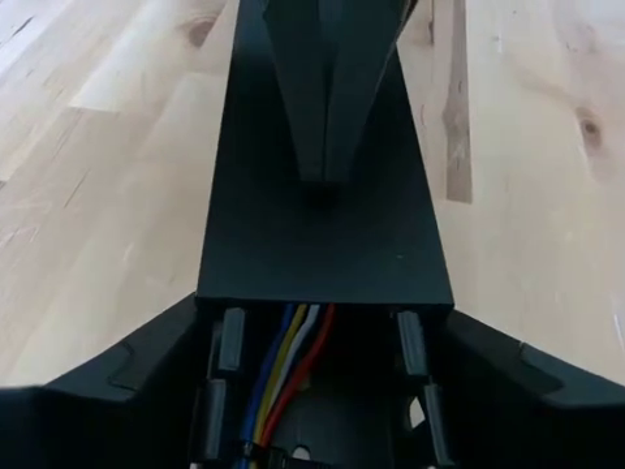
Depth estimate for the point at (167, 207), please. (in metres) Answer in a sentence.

In camera coordinates, the point at (167, 207) has a depth of 0.147m.

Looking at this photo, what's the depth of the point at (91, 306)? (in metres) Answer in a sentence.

The point at (91, 306) is at a depth of 0.123m.

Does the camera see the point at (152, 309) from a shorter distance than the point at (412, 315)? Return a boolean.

false

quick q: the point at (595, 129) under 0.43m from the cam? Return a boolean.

true

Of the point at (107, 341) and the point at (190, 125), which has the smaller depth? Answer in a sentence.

Of the two, the point at (107, 341) and the point at (190, 125), the one nearest the camera is the point at (107, 341).

